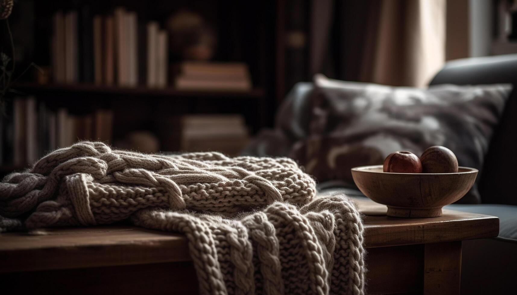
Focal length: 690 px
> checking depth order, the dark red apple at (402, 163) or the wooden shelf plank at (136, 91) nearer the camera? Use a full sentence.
When the dark red apple at (402, 163) and the wooden shelf plank at (136, 91) are compared by distance to the camera, the closer is the dark red apple.
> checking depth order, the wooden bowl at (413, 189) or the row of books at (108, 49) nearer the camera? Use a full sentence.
When the wooden bowl at (413, 189) and the row of books at (108, 49) are compared by distance to the camera, the closer is the wooden bowl.
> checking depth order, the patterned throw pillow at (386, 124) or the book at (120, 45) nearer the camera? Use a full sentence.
When the patterned throw pillow at (386, 124) and the book at (120, 45) are compared by distance to the camera, the closer is the patterned throw pillow.
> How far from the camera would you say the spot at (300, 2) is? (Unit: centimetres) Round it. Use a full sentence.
Measured from the camera, the spot at (300, 2) is 250 cm away.
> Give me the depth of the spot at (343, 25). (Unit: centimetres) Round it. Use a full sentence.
The distance from the camera to the spot at (343, 25) is 250 cm.
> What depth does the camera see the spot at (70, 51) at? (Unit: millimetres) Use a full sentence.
Looking through the camera, the spot at (70, 51) is about 2148 mm away.
